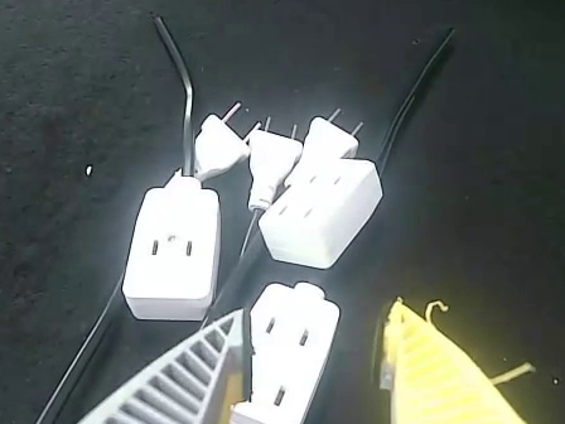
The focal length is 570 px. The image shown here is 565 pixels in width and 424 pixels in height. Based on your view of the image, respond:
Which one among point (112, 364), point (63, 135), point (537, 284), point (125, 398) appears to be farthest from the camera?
point (63, 135)

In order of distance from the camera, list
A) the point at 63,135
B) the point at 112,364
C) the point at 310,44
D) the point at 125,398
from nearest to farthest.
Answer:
1. the point at 125,398
2. the point at 112,364
3. the point at 63,135
4. the point at 310,44

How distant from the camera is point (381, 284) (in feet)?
0.741

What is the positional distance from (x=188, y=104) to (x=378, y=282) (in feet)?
0.413

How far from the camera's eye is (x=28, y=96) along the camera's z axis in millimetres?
281

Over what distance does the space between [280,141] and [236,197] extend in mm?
33

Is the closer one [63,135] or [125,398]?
[125,398]

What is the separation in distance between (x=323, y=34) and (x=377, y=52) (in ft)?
0.109

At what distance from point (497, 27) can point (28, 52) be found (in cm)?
26.8

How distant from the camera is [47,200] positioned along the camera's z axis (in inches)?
9.50

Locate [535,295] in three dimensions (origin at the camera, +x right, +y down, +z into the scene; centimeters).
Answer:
(10.2, 3.4, 22.7)

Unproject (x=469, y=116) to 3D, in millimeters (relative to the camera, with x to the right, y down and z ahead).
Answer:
(97, -49, 296)

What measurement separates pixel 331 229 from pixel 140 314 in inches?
2.90

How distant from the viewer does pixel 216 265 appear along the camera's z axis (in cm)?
21.0

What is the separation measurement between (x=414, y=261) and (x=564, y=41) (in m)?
0.205

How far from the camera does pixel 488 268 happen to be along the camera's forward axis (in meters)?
0.235

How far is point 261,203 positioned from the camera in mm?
234

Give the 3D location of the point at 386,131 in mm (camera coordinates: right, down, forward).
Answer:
(51, -40, 284)

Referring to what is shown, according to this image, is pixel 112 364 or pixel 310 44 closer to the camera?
pixel 112 364

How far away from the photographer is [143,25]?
326mm

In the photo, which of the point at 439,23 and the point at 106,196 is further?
the point at 439,23

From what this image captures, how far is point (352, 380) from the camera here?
7.84 inches

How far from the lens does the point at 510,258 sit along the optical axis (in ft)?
0.783
